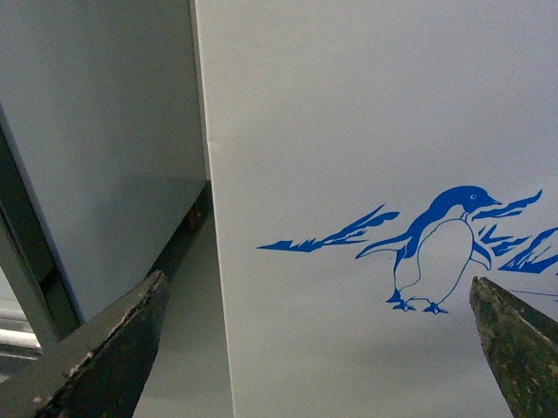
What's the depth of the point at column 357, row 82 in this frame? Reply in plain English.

Maybe 9.0 in.

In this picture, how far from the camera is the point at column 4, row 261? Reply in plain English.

Close to 17.0 in.

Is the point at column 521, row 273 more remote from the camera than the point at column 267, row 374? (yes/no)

no

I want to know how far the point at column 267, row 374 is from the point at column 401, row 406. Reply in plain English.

The distance is about 5.7 in.

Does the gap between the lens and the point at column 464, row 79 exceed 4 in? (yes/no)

yes

